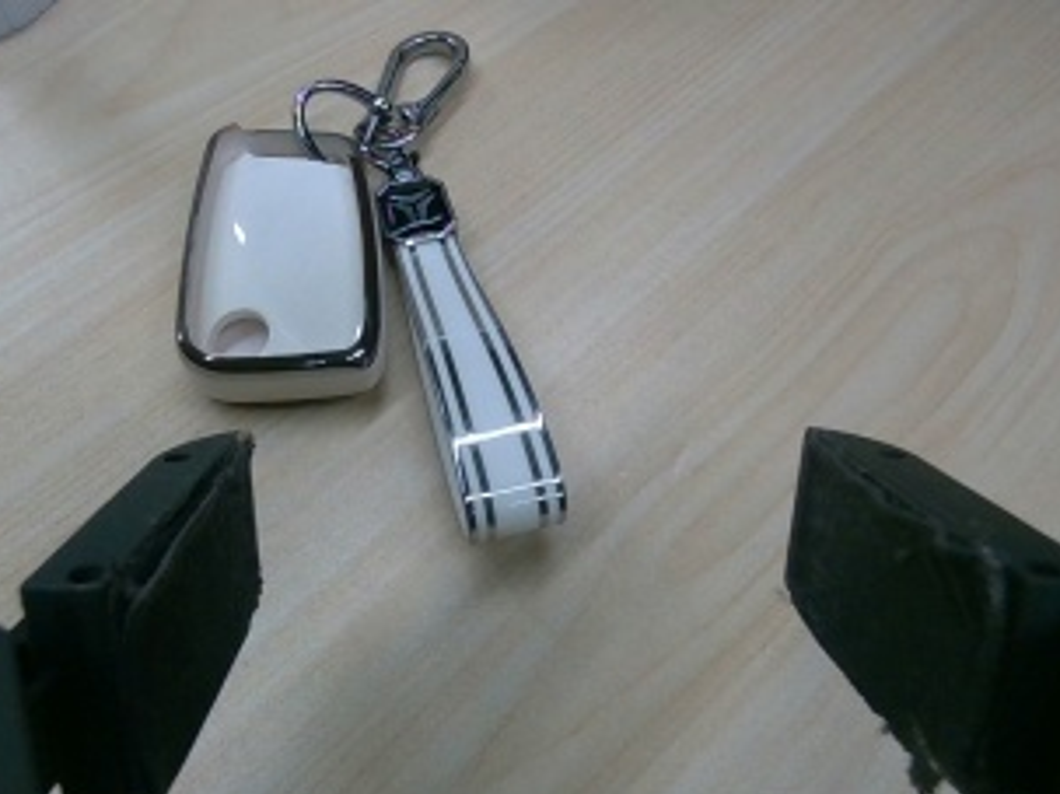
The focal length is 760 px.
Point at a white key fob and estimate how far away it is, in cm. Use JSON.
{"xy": [281, 288], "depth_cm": 15.3}
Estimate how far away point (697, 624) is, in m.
0.138
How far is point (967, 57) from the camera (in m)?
0.213
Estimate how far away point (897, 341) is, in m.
0.168
